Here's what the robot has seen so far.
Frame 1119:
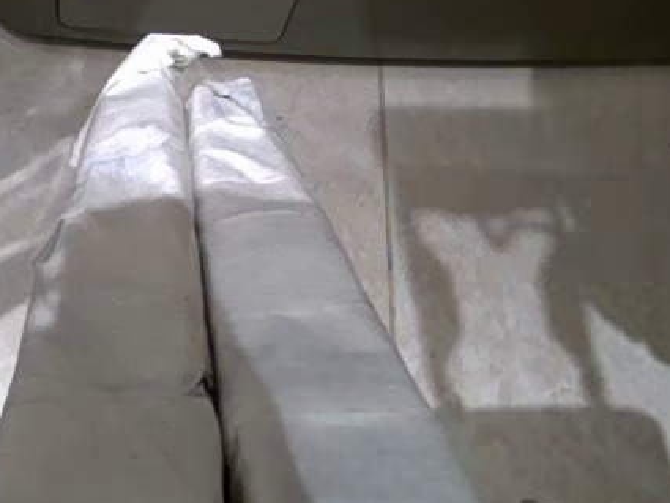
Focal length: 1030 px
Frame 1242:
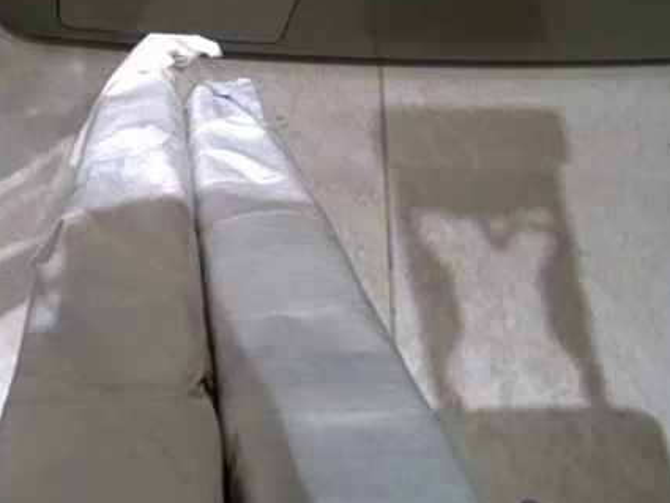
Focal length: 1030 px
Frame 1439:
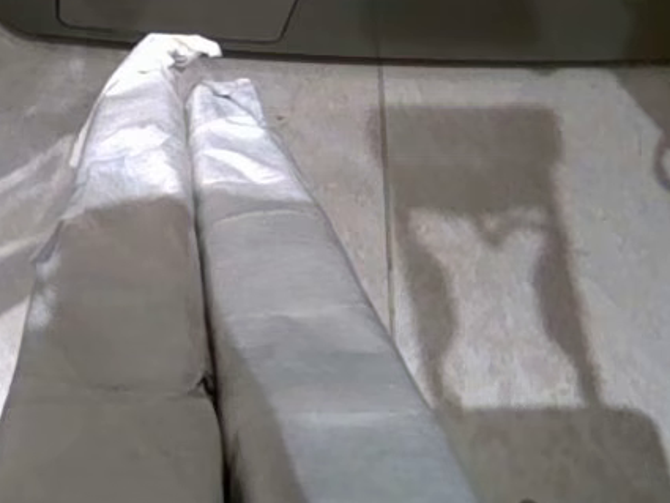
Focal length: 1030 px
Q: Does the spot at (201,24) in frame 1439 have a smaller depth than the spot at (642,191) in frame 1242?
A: yes
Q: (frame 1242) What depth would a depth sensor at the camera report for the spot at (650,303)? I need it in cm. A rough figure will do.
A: 79 centimetres
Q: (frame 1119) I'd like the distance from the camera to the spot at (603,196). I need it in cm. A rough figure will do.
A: 81 centimetres
